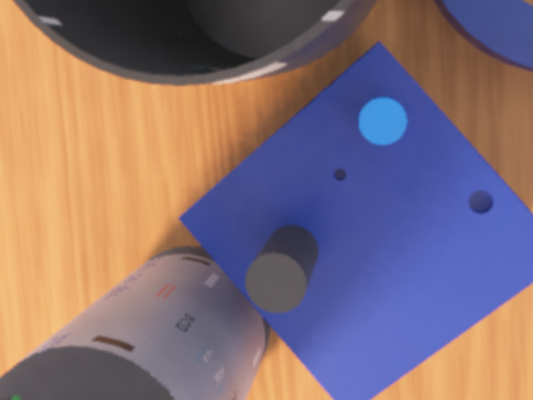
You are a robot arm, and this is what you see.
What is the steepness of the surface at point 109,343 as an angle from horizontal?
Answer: 90 degrees
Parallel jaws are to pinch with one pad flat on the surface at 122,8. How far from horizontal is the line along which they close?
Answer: 2 degrees
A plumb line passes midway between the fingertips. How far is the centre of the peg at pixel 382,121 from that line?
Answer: 2 inches
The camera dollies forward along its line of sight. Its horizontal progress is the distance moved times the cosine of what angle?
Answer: 76 degrees
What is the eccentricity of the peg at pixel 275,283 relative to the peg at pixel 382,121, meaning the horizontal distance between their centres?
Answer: 2 inches
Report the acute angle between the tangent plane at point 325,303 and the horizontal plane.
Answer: 0 degrees
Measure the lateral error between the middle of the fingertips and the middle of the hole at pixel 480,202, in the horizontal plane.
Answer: 2 inches
